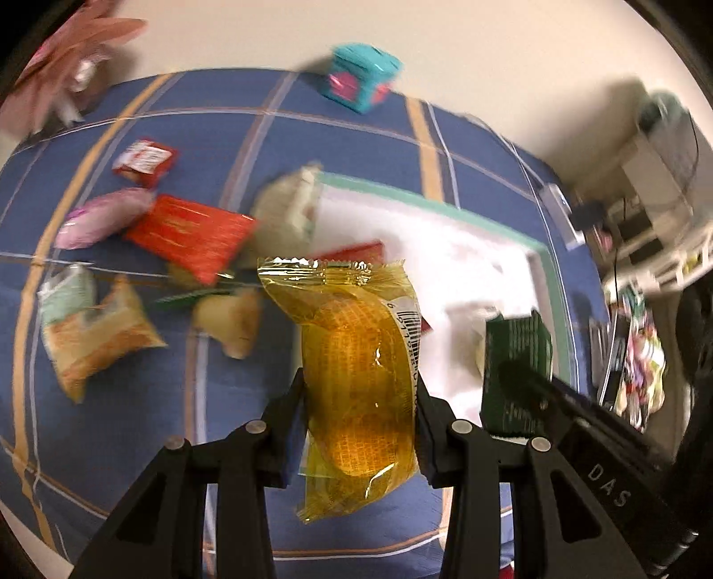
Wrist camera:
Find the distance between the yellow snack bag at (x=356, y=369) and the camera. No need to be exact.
roughly 0.09 m
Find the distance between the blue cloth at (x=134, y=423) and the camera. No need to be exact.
roughly 0.14 m
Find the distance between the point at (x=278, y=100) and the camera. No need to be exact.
roughly 0.28 m
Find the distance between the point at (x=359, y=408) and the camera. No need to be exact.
roughly 0.09 m
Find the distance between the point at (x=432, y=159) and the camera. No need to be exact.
roughly 0.31 m
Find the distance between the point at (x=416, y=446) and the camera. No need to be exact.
roughly 0.09 m
